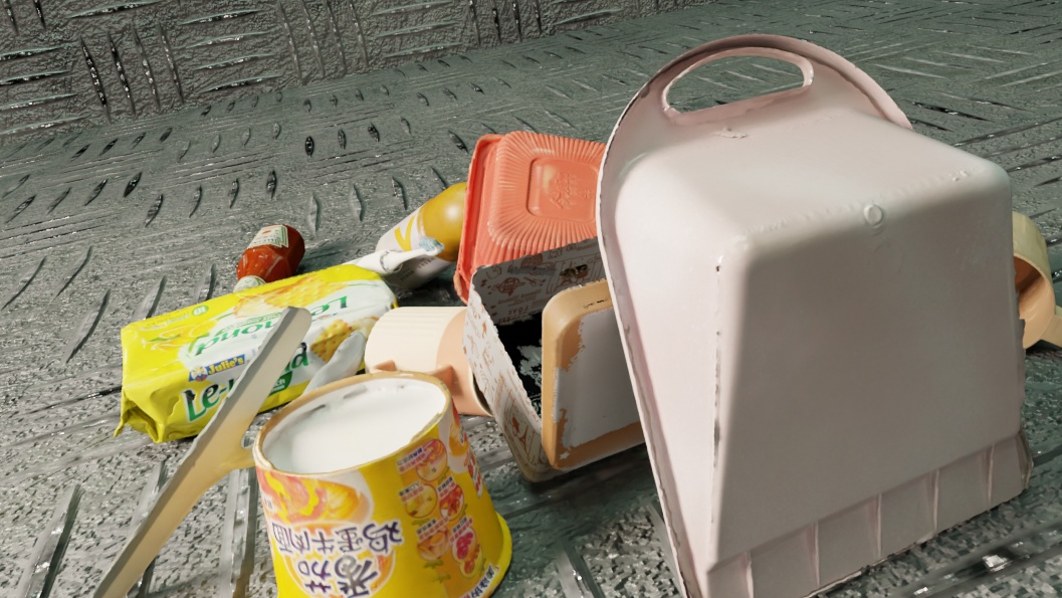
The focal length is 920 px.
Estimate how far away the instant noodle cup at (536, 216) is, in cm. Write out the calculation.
Opposite edges: (603, 144), (459, 298)
True span: about 18.5 cm
Apparent span = sqrt((603 - 459)^2 + (298 - 144)^2) = 211 px
Distance = focal length * true span / apparent span = 920 * 18.5 / 211 = 80.7 cm
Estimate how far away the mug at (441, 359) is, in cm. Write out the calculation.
Opposite edges: (378, 319), (492, 414)
True span: about 11.2 cm
Apparent span = sqrt((492 - 378)^2 + (414 - 319)^2) = 148 px
Distance = focal length * true span / apparent span = 920 * 11.2 / 148 = 69.6 cm
